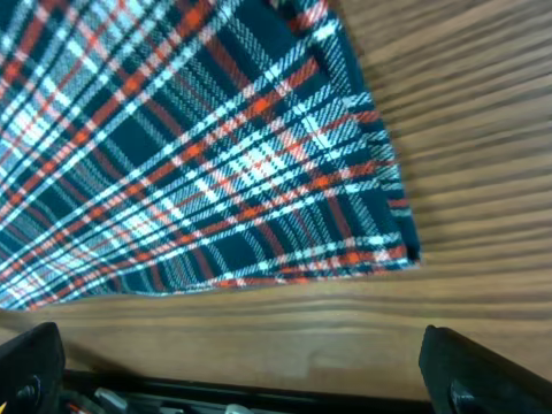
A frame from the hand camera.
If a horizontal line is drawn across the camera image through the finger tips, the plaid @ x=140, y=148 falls above it.
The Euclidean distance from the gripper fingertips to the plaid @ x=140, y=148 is 0.107 meters.
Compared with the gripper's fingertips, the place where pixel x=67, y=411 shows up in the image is lower.
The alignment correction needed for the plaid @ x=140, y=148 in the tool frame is 0.050 meters to the left and 0.025 meters up.
